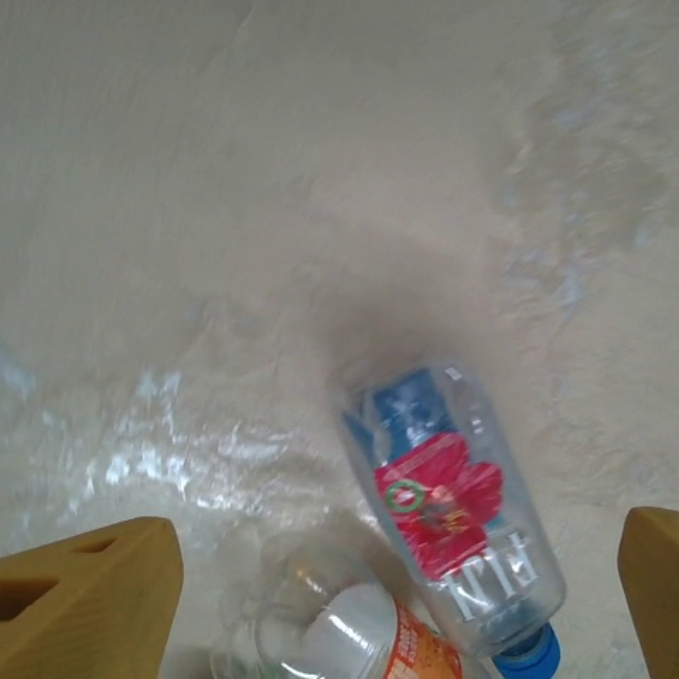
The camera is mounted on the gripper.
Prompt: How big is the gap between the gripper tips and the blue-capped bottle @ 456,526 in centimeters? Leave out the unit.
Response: 10

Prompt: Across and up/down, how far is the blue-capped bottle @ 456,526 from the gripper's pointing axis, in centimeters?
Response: right: 2; down: 7

